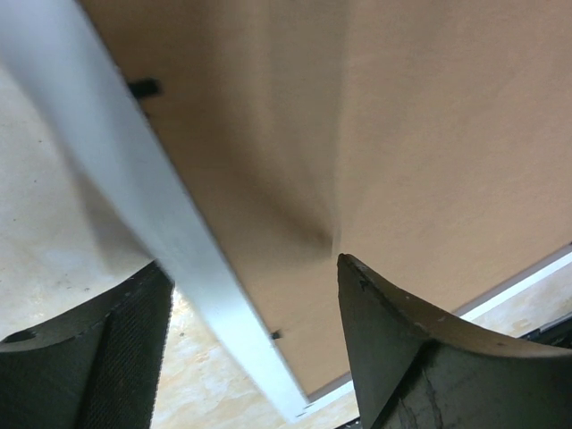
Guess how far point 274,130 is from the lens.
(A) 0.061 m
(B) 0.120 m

B

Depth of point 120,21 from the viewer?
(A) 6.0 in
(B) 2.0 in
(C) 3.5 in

C

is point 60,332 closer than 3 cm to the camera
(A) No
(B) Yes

A

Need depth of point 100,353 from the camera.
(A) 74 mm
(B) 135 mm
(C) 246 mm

A

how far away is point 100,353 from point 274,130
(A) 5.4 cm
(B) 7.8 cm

B

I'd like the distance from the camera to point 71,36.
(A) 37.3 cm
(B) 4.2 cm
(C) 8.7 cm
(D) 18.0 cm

C

